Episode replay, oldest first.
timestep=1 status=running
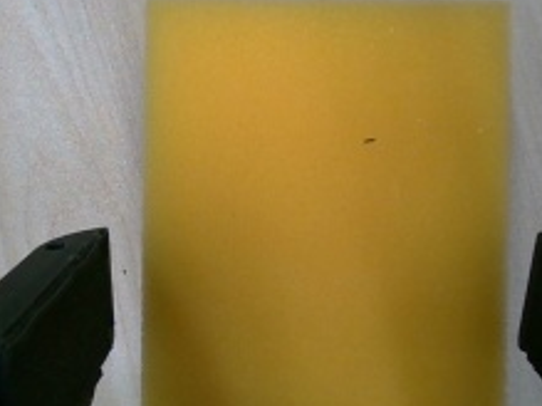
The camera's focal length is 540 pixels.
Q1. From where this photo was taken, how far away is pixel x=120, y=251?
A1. 135 millimetres

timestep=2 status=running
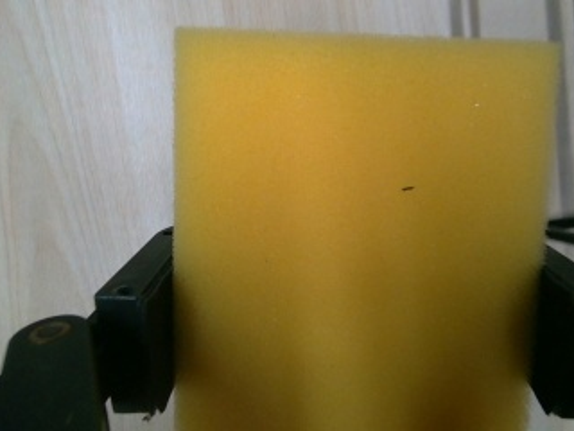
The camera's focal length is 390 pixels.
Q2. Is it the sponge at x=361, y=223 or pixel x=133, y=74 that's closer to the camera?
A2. The sponge at x=361, y=223

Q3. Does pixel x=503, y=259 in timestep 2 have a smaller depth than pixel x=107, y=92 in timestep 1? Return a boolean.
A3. True

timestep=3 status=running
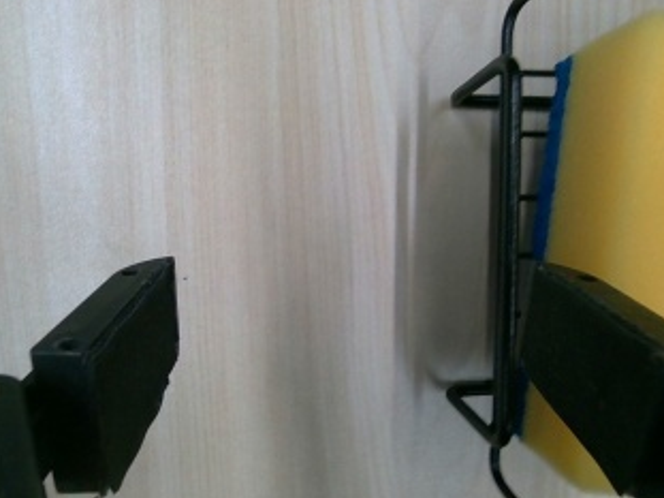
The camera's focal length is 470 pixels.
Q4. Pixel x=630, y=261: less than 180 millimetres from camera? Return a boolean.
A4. True

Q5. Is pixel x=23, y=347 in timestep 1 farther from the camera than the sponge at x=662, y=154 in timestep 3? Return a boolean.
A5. False

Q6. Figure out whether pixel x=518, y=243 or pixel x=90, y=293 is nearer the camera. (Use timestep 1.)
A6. Pixel x=90, y=293

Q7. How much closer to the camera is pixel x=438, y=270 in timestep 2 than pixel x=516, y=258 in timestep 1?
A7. 73 millimetres

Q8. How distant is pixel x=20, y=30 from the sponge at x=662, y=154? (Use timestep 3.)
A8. 185 millimetres

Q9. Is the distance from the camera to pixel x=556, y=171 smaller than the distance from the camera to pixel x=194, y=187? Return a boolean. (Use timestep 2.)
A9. False

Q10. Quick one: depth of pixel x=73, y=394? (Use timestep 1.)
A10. 78 millimetres

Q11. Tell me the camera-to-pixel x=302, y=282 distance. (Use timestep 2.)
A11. 63 millimetres

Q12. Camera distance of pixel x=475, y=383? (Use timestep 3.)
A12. 178 millimetres

